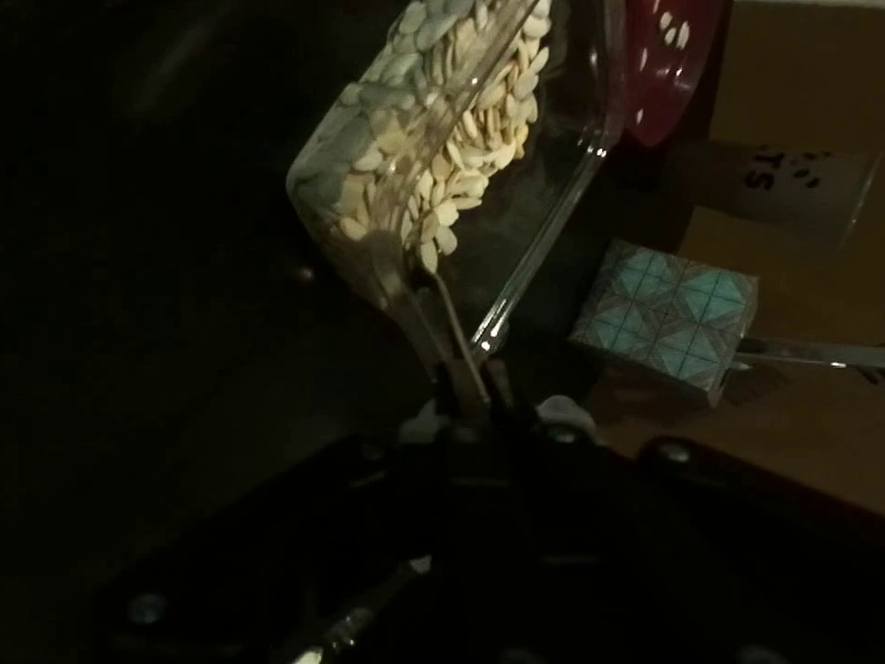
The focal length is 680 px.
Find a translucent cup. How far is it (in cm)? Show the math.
Position in the image: (813, 202)
Endpoints: (765, 224), (771, 145)
Size in the image = sqrt((771 - 765)^2 + (224 - 145)^2) = 79 px
Real size ≈ 7.3 cm
Distance = focal length * real size / size in the image = 680 * 7.3 / 79 = 62.8 cm
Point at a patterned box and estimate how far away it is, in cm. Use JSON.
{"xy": [662, 313], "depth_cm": 60.4}
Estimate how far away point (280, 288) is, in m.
0.30
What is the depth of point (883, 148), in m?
0.89
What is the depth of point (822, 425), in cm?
69.5
